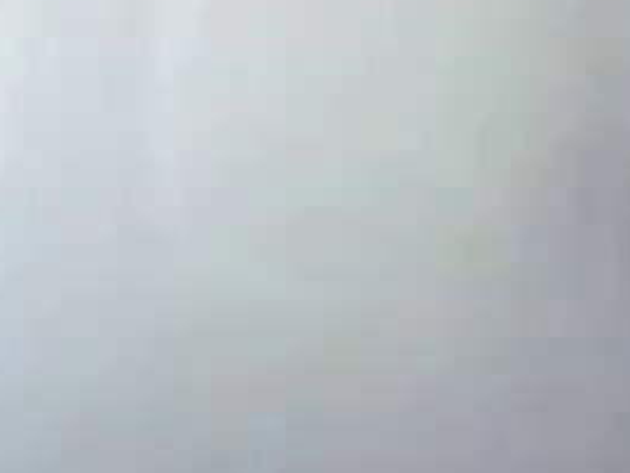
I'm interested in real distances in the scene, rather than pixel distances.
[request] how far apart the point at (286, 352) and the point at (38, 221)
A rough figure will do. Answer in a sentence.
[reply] The distance separating the point at (286, 352) and the point at (38, 221) is roughly 7 cm.
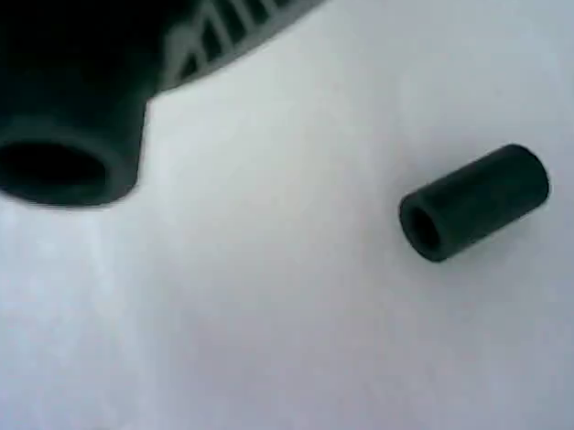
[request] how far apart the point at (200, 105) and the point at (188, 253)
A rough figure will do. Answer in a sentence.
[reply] The distance separating the point at (200, 105) and the point at (188, 253) is roughly 8 cm.
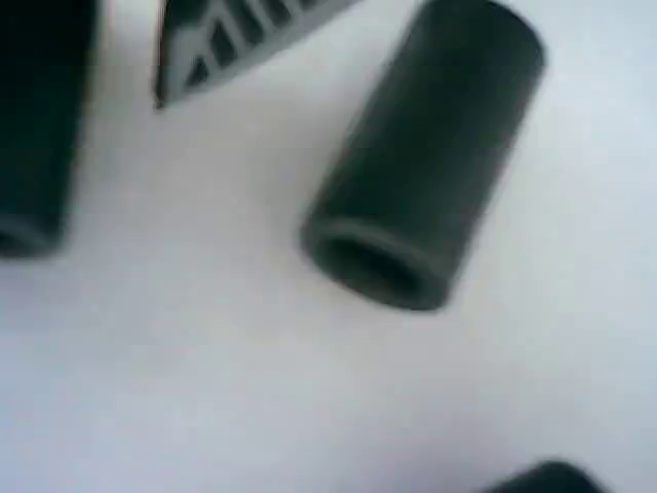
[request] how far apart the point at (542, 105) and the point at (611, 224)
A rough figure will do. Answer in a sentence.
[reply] The distance separating the point at (542, 105) and the point at (611, 224) is roughly 4 cm.
